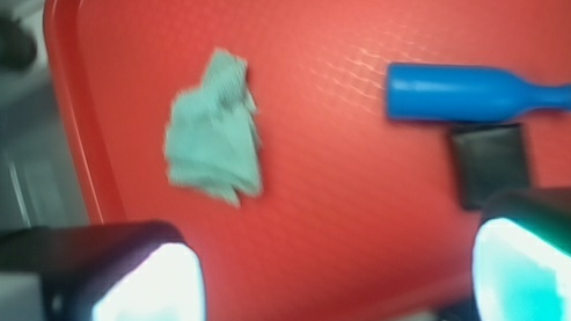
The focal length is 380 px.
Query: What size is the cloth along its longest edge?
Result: 0.09 meters.
